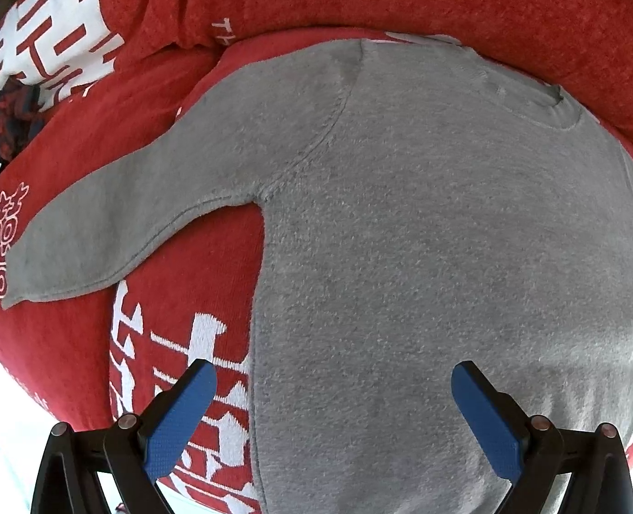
the spot at (x=356, y=328) camera distance (centimetres): 15.4
camera-to-spot at (x=466, y=401) distance (centimetres): 8.3
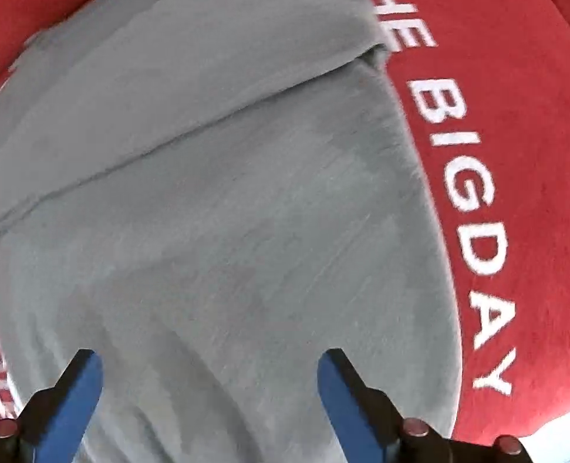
the spot at (x=73, y=280) camera distance (centimetres): 27.3
camera-to-spot at (x=459, y=428) distance (centimetres): 20.9
